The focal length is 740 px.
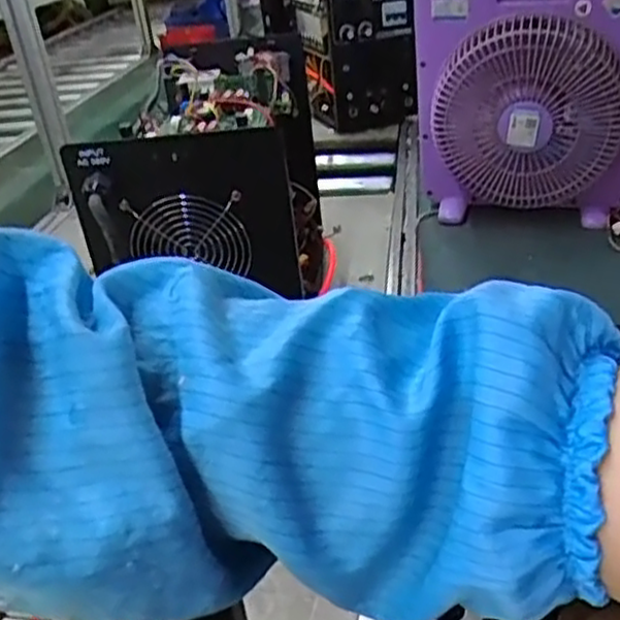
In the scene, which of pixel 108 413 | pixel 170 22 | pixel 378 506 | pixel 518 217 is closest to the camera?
pixel 108 413

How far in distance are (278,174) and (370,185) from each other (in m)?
0.696

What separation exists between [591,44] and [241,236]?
0.504 meters

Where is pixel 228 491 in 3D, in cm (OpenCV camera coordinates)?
(-2.6, 5.7, 23.4)

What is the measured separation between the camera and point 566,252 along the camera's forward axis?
968 mm

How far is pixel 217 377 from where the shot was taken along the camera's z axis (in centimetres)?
23.1

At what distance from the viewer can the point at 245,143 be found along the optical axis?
0.646 metres

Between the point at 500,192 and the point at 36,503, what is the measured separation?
91.8 centimetres

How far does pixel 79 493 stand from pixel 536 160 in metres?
0.894

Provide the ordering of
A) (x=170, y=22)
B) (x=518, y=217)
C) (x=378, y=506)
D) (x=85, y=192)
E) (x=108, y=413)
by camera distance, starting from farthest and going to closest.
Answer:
(x=170, y=22) → (x=518, y=217) → (x=85, y=192) → (x=378, y=506) → (x=108, y=413)

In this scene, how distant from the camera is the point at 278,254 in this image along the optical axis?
0.710 metres

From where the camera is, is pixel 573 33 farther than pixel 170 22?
No

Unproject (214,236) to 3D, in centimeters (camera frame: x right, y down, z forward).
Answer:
(-9.1, -7.0, 70.5)

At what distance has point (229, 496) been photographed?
23.5 cm

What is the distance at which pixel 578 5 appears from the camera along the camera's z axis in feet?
3.012

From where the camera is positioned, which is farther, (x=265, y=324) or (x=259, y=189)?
(x=259, y=189)

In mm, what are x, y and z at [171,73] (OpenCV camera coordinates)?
(-181, -310, 975)

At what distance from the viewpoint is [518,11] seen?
0.937 meters

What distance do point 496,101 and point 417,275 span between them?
24.9 centimetres

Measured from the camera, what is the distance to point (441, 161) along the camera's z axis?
1.038 meters

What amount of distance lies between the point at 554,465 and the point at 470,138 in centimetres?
83.9

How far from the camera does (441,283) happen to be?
0.999 m

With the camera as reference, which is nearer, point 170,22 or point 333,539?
point 333,539
